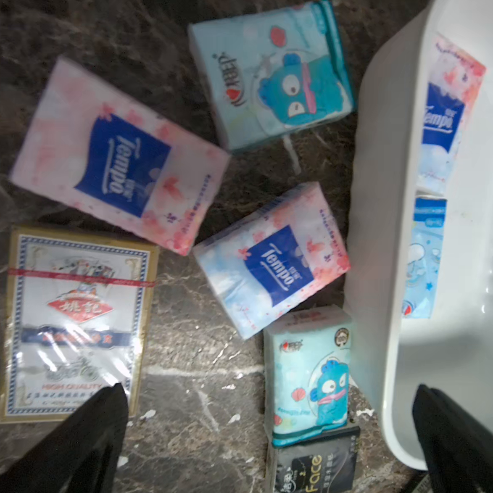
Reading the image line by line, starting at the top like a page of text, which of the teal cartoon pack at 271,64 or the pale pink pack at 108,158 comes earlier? The teal cartoon pack
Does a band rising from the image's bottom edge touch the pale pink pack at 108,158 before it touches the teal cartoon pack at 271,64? Yes
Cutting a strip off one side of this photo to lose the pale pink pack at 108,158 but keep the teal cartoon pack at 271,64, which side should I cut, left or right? Left
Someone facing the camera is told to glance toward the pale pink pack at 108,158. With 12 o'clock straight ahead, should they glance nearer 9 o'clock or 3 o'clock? 3 o'clock
